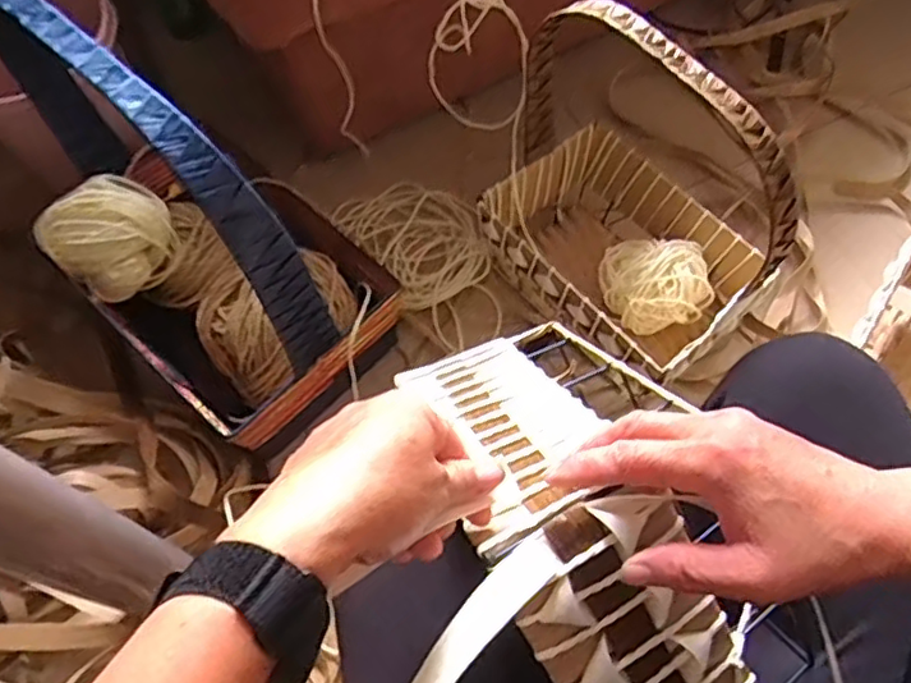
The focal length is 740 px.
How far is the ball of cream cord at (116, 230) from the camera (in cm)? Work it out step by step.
Edge pixels: (68, 192), (159, 282)
Physical size ≈ 16.0 cm
Size in the image = sqrt((159 - 68)^2 + (282 - 192)^2) = 128 px
Distance = focal length * physical size / size in the image = 740 * 16.0 / 128 = 92.5 cm
